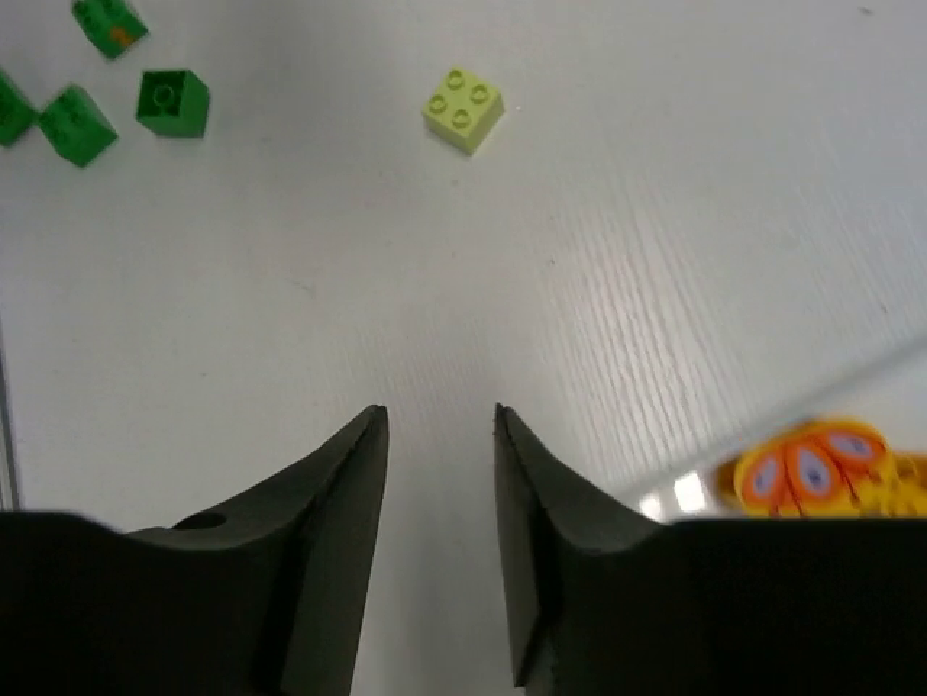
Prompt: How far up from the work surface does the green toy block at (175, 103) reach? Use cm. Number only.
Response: 2.3

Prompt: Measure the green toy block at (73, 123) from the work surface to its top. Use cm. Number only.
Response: 2.2

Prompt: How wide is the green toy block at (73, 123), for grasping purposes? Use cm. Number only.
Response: 3.5

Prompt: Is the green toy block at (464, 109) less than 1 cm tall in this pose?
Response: nope

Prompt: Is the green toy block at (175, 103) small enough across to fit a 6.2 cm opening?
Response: yep

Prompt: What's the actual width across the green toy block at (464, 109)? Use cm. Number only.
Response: 3.4

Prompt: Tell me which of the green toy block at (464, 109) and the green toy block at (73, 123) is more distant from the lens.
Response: green toy block at (73, 123)

